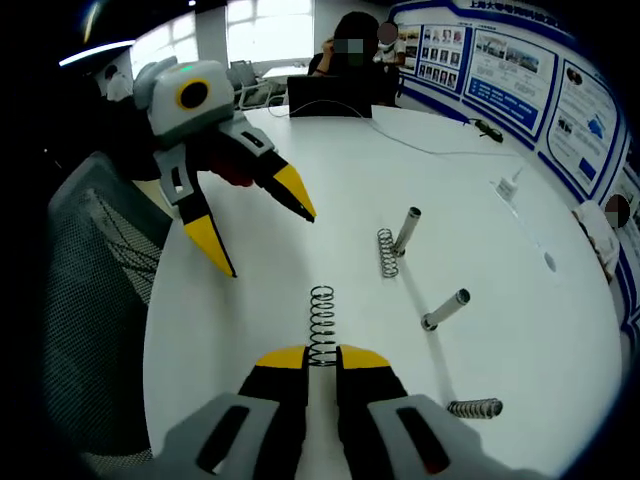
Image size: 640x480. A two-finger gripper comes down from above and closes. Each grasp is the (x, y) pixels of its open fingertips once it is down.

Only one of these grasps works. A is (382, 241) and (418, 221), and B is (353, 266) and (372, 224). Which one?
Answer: A

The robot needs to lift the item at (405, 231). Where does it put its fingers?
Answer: [[396, 224], [416, 242]]

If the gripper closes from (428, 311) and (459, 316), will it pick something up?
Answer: Yes

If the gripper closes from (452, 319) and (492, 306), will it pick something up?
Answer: No

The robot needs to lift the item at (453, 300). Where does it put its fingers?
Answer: [[444, 295], [444, 329]]

